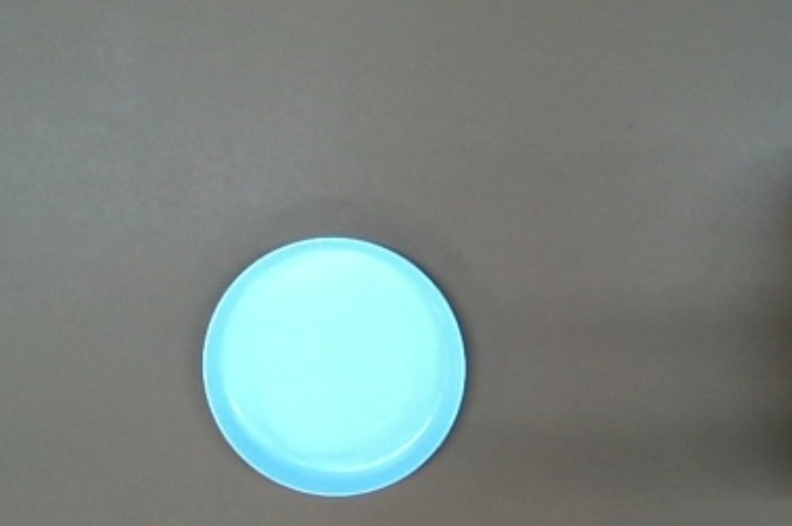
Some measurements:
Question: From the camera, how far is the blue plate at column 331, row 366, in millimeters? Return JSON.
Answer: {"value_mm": 591}

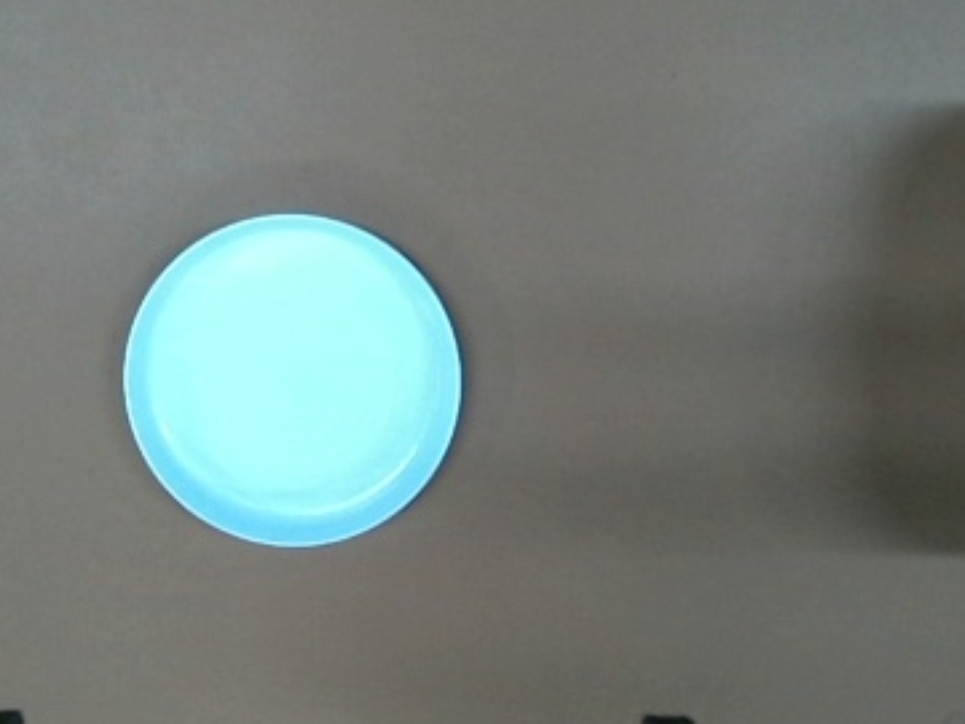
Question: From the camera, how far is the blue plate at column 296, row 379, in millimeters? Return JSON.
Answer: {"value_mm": 591}

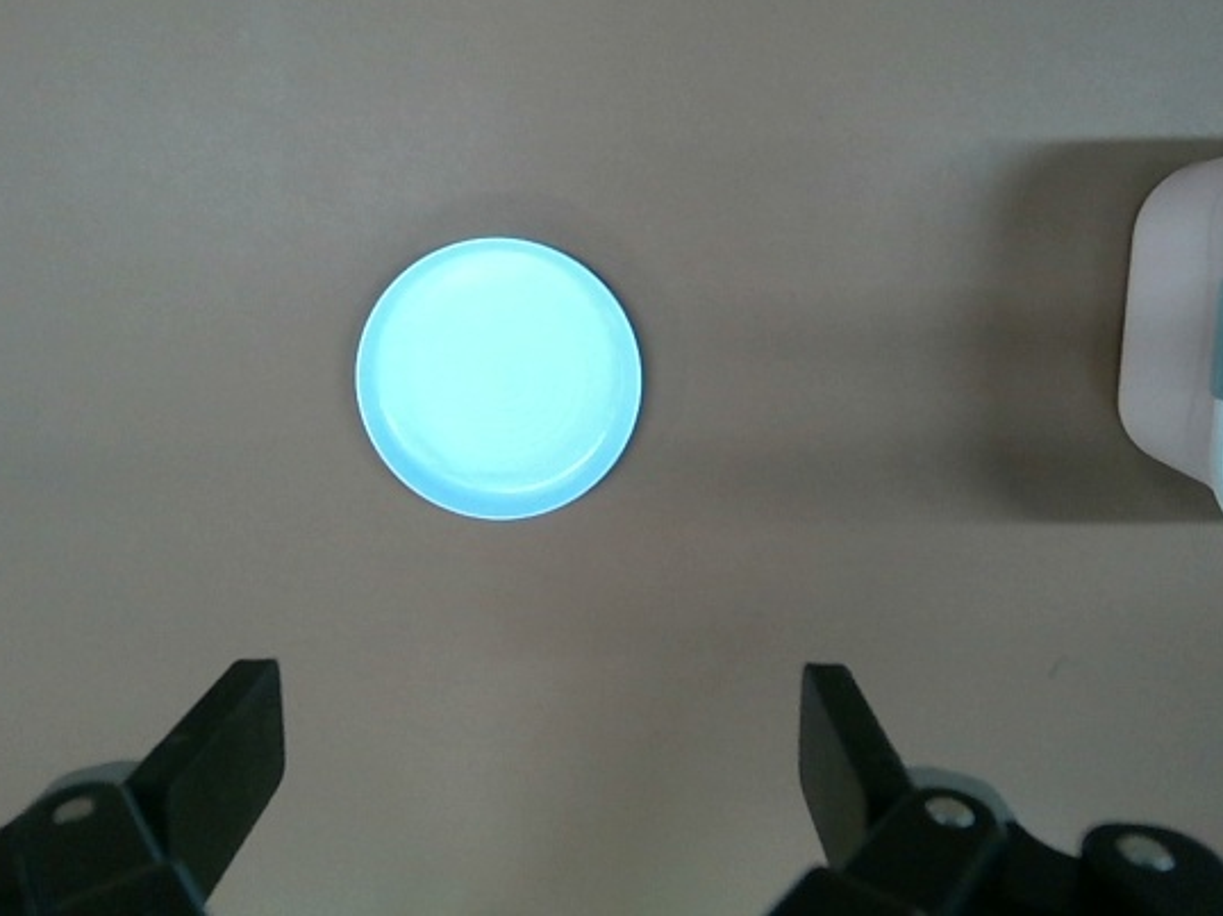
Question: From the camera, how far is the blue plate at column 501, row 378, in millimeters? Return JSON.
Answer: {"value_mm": 591}

